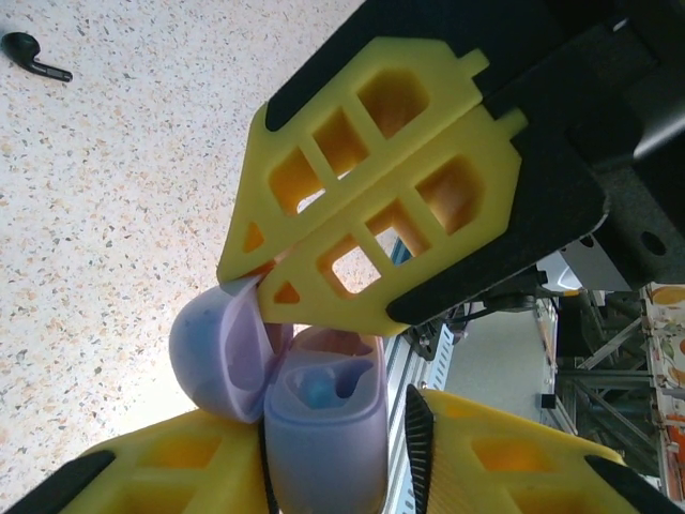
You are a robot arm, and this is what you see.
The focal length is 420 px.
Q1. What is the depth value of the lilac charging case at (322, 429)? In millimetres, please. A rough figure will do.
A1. roughly 61 mm

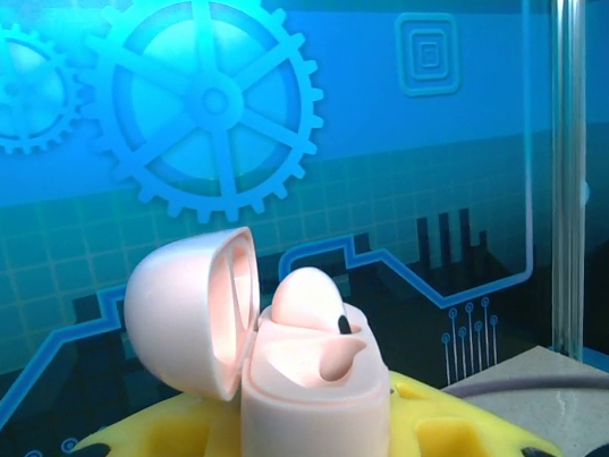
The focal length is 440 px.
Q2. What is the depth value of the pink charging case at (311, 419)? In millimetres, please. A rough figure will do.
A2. roughly 56 mm

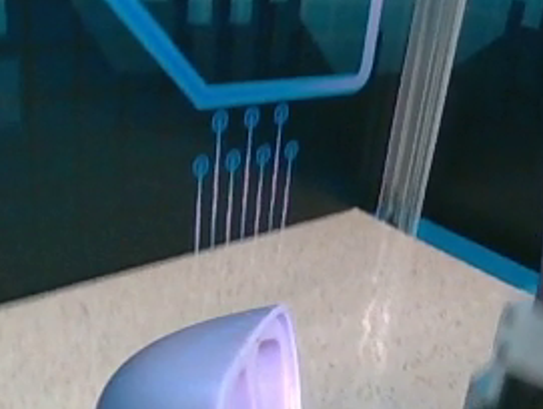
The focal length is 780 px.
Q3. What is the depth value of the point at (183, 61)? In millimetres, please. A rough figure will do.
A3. roughly 673 mm

